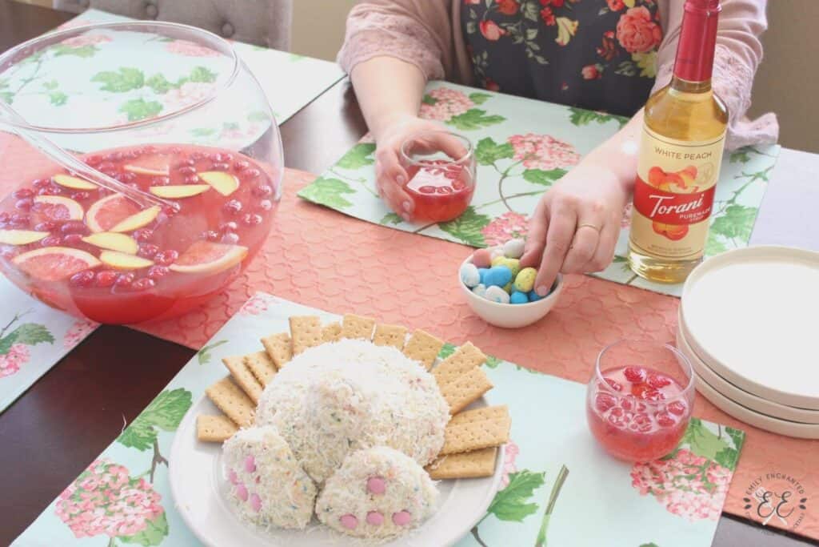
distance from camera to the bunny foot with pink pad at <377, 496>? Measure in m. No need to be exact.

0.94

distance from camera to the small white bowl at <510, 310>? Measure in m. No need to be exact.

1.16

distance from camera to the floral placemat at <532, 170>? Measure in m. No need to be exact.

1.40

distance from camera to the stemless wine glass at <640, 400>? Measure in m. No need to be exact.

1.02

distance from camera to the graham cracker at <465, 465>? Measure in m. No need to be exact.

1.00

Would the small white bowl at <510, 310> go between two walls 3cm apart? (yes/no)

No

